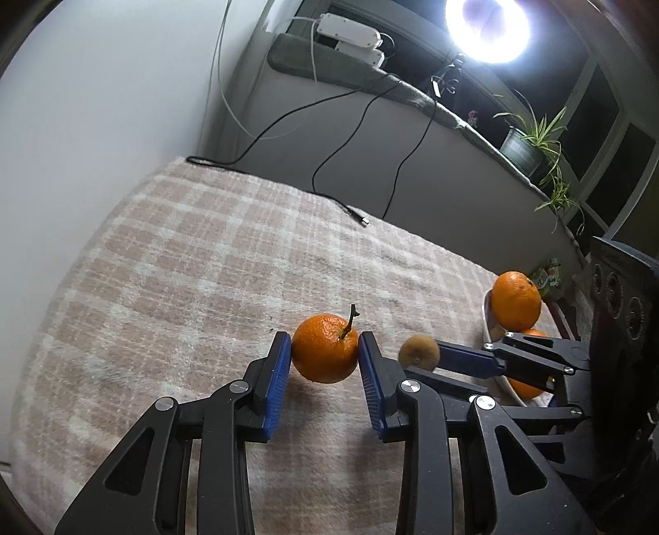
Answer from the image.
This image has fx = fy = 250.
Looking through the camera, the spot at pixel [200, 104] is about 28.3 centimetres away.
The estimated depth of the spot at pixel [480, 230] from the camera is 65.6 centimetres.
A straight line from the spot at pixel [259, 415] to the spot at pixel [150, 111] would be 27.7 centimetres long.
